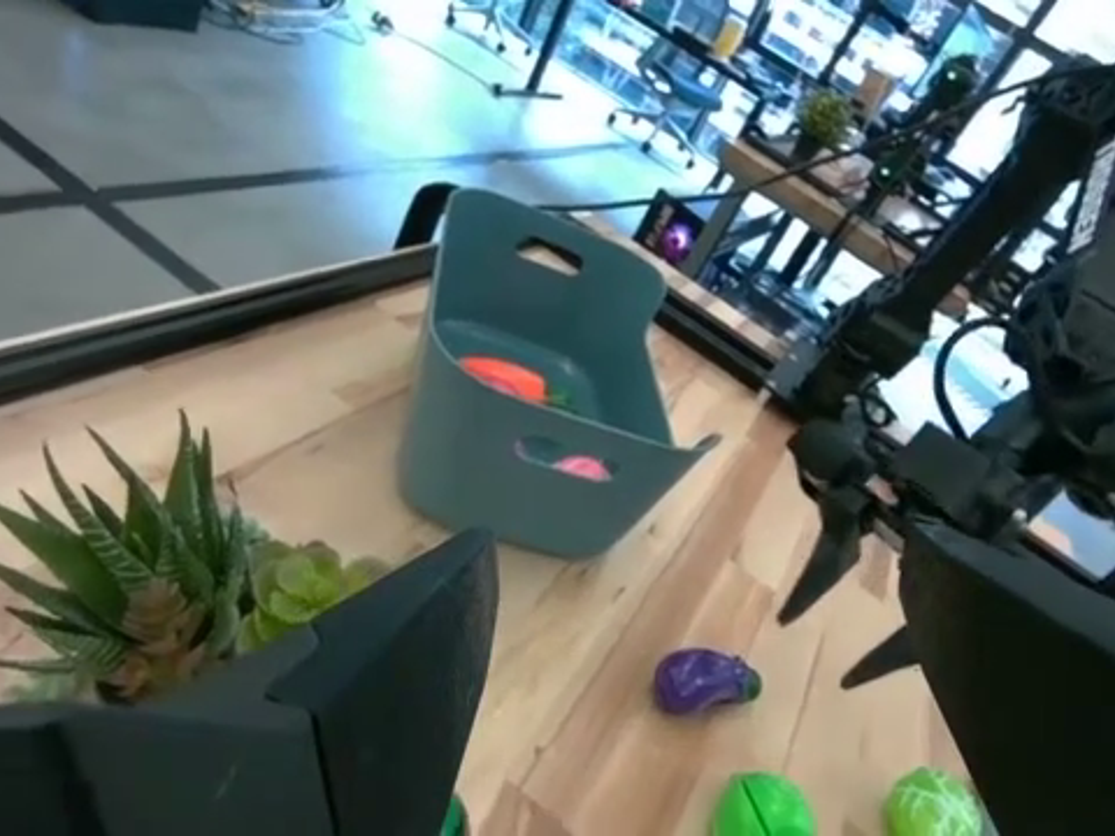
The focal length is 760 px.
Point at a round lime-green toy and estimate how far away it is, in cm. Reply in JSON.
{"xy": [765, 804], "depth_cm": 36.3}
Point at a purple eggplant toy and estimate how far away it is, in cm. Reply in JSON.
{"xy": [702, 676], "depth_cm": 42.8}
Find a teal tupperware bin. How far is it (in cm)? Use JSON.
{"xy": [533, 472], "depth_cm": 42.5}
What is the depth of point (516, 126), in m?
4.276
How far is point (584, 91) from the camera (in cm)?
465.7
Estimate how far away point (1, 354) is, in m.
0.391
